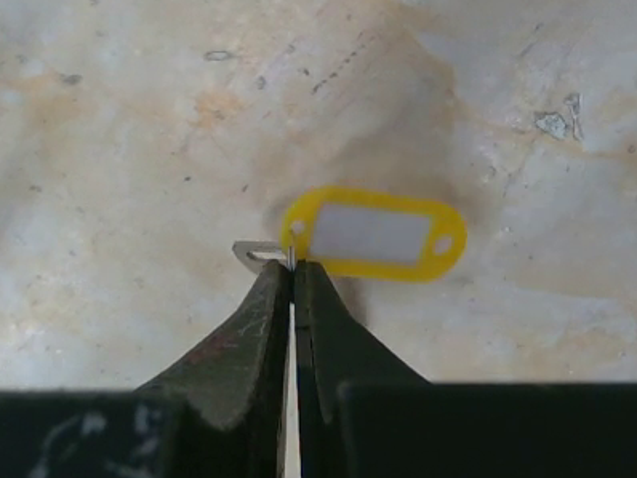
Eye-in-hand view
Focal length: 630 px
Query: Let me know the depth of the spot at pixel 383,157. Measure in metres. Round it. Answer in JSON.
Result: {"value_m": 0.16}
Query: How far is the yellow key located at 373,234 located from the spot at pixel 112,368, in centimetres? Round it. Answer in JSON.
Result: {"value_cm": 10}
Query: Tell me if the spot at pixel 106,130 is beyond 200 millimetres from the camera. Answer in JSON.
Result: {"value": false}
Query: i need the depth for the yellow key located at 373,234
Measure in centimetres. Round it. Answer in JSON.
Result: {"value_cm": 17}
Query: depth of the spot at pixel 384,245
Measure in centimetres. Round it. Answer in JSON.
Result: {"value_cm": 17}
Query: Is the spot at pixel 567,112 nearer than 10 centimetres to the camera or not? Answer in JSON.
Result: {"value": false}
